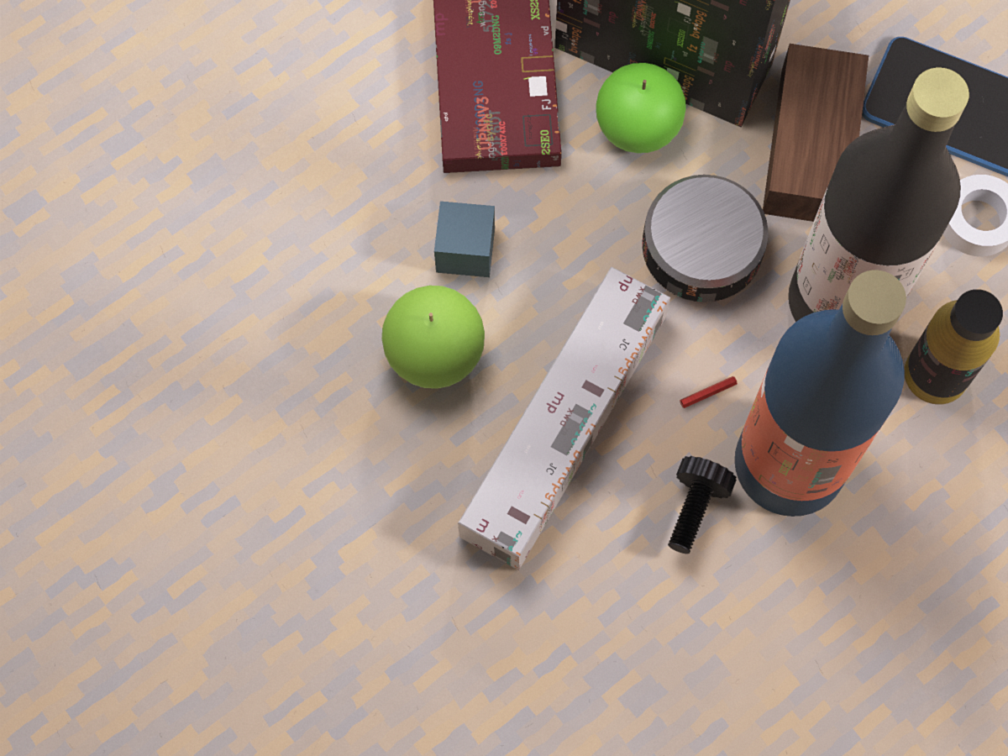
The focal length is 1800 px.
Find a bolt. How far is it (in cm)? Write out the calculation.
Location: (697, 500)
Edges: (677, 550), (712, 462)
Apparent span = √((712 - 677)² + (550 - 462)²) = 95 px
Actual span ≈ 6.2 cm
Distance from the camera = focal length · actual span / apparent span = 1800 · 6.2 / 95 = 117.5 cm
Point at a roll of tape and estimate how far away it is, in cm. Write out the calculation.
Location: (973, 236)
Edges: (975, 175), (975, 255)
Apparent span = 255 - 175 = 80 px
Actual span ≈ 5.8 cm
Distance from the camera = focal length · actual span / apparent span = 1800 · 5.8 / 80 = 130.5 cm
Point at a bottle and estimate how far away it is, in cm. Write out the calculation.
Location: (885, 199)
Edges: (830, 178), (947, 225)
Apparent span = √((947 - 830)² + (225 - 178)²) = 126 px
Actual span ≈ 7.4 cm
Distance from the camera = focal length · actual span / apparent span = 1800 · 7.4 / 126 = 105.7 cm
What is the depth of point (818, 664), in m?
1.171
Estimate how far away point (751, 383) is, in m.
1.235
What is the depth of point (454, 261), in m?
1.240
